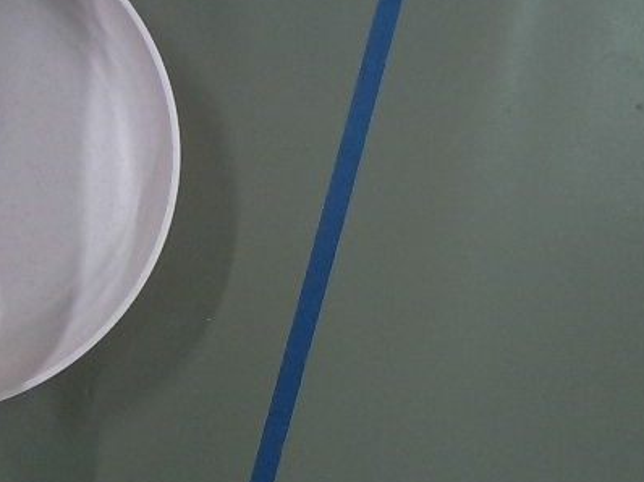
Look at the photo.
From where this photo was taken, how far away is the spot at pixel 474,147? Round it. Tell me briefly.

The camera is 33 cm from the spot at pixel 474,147.

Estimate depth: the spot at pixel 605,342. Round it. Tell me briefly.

That's 33 cm.

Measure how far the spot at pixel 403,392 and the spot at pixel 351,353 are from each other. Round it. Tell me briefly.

It's about 3 cm.

